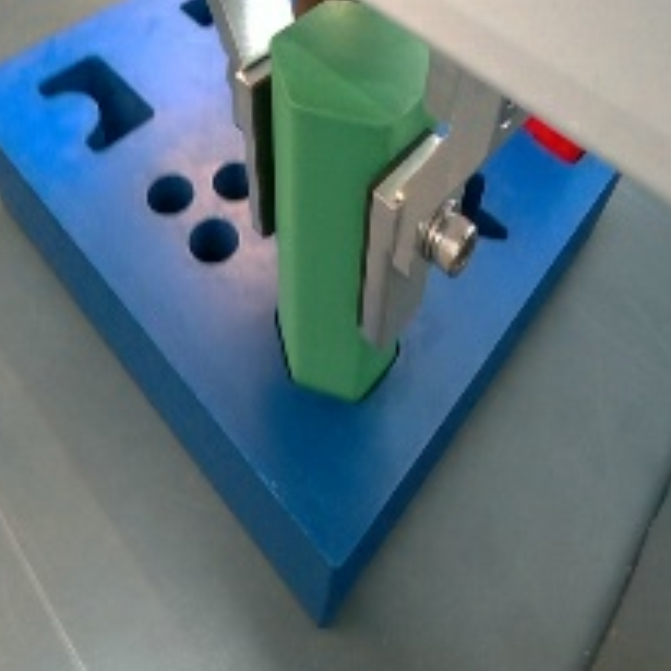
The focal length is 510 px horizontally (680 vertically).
the board near 103,217 distance to camera	19.6 centimeters
further back: the surface at 564,633 or the surface at 126,44	the surface at 126,44
the surface at 378,247 z-depth	12.5 centimeters
